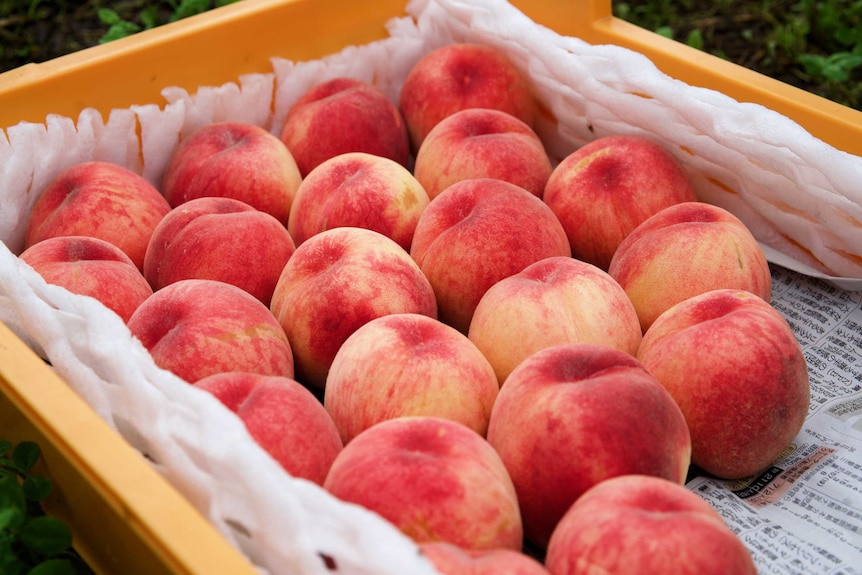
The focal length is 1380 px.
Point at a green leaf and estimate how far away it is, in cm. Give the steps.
Location: (46, 536)
Edge pixels: (19, 532), (71, 539)
Span in pixels = sqrt((71 - 19)**2 + (539 - 532)**2) = 52 px
True span ~ 2.3 cm
Depth = focal length * true span / span in pixels = 1380 * 2.3 / 52 = 61.0 cm
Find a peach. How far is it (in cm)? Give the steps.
Location: (582, 428)
Edge pixels: (500, 456), (672, 398)
Span in pixels = sqrt((672 - 500)**2 + (456 - 398)**2) = 182 px
True span ~ 8.0 cm
Depth = focal length * true span / span in pixels = 1380 * 8.0 / 182 = 60.7 cm
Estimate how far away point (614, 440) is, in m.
0.594
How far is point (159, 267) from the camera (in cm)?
76.3
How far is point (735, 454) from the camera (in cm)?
66.5
